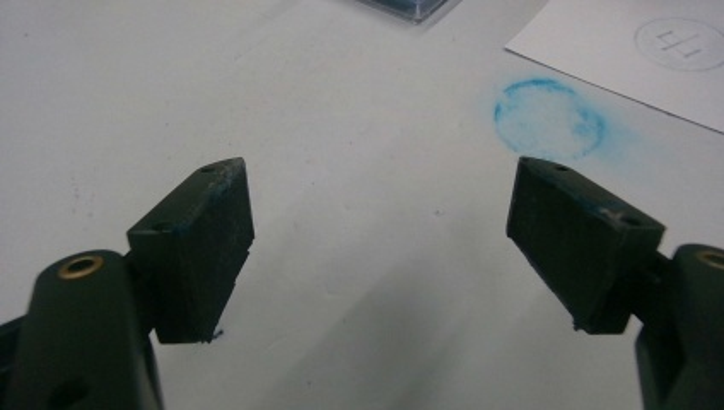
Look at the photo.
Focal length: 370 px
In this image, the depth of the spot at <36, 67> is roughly 0.233 m.
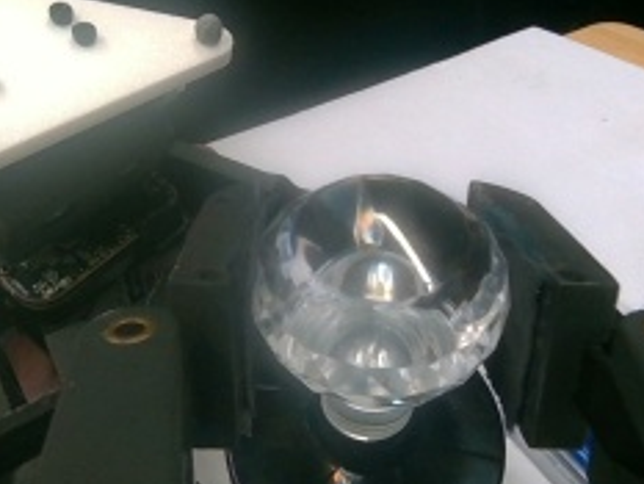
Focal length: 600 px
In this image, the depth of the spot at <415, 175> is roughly 0.419 m.
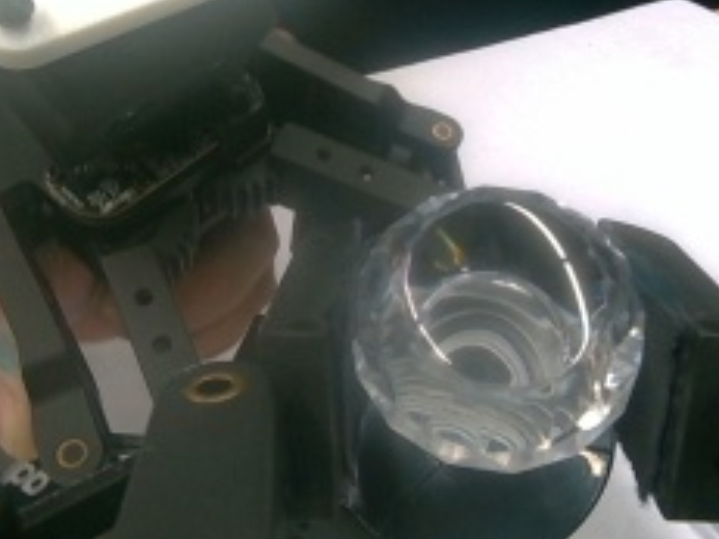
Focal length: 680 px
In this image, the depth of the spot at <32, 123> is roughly 0.136 m.
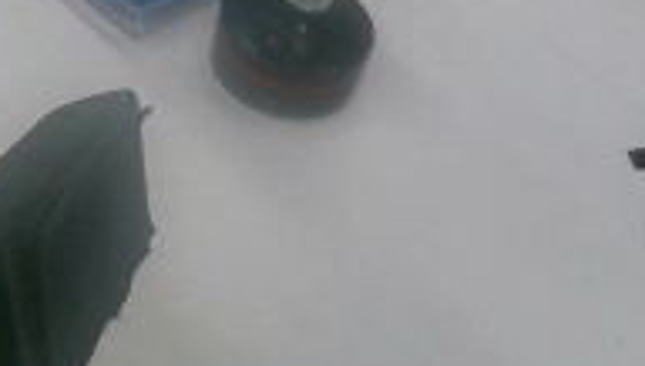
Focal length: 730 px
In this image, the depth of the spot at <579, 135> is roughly 0.280 m.
